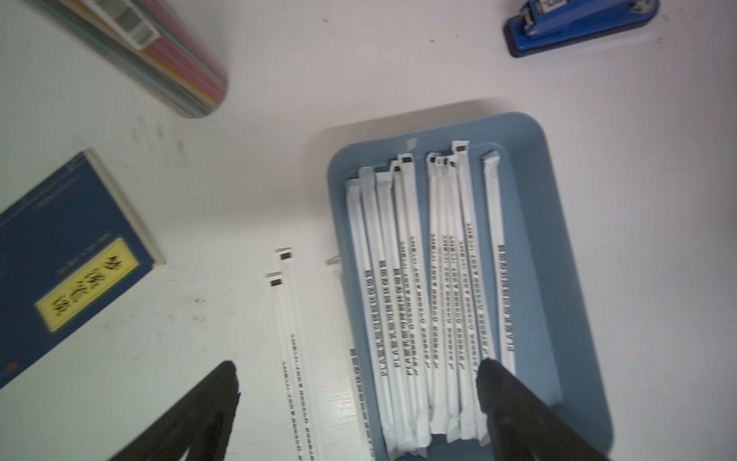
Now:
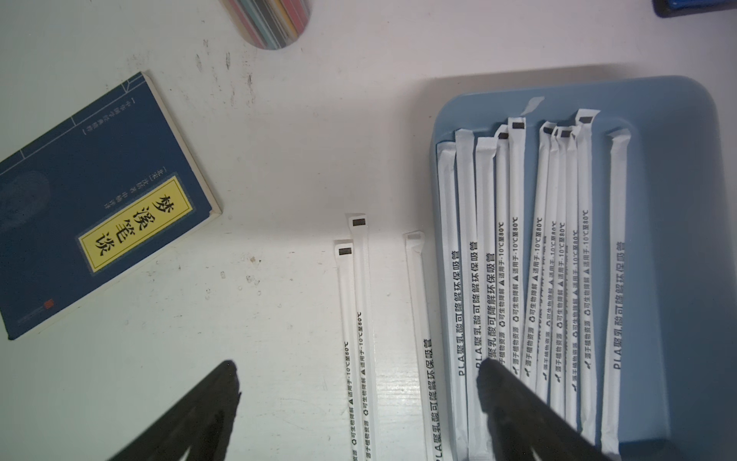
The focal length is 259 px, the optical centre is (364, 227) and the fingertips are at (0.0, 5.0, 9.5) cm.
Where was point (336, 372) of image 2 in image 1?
[278, 389]
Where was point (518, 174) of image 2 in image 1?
[412, 200]
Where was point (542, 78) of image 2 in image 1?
[426, 116]
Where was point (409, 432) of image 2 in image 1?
[347, 432]
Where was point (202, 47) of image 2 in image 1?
[136, 122]
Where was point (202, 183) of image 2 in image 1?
[145, 239]
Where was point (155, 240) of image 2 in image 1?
[107, 295]
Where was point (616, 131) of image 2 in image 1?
[488, 154]
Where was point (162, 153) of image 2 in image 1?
[106, 218]
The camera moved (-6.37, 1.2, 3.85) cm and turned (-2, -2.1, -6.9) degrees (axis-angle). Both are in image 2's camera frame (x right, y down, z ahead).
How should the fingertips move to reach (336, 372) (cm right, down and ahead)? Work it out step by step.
Same point in image 1: (278, 389)
Lens distortion: small
Corrected for the turn = (278, 389) rotated by (2, 2.1, 6.9) degrees = (272, 364)
Disparity in x = 272 - 336 = -64 px
Pixels from centre = 272 - 364 = -92 px
Depth = (focal length × move right - pixels from centre × move ahead) / disparity = (259 × (-6.37) - (-92) × 3.85) / (-64) = (-1649.83 - (-354.2)) / (-64) = -1295.63 / (-64) = 20.2 cm
Right of the camera ≈ -2.2 cm
Down from the camera ≈ 10.6 cm
Offset = (right, down, depth) - fingertips = (-2.2, 10.6, 20.2) - (0.0, 5.0, 9.5) = (-2.2, 5.6, 10.7) cm
Between the fingers? no
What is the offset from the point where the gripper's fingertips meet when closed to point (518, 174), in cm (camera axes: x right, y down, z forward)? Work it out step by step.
Same point in image 1: (412, 200)
Lens distortion: small
Corrected for the turn = (412, 200) rotated by (2, 2.1, 6.9) degrees = (426, 197)
Disparity in x = 426 - 518 = -92 px
Pixels from centre = 426 - 364 = 62 px
Depth = (focal length × move right - pixels from centre × move ahead) / disparity = (259 × (-6.37) - 62 × 3.85) / (-92) = (-1649.83 - 238.7) / (-92) = -1888.53 / (-92) = 20.5 cm
Right of the camera ≈ 12.2 cm
Down from the camera ≈ -3.9 cm
Offset = (right, down, depth) - fingertips = (12.2, -3.9, 20.5) - (0.0, 5.0, 9.5) = (12.2, -8.9, 11.0) cm
Between the fingers? no
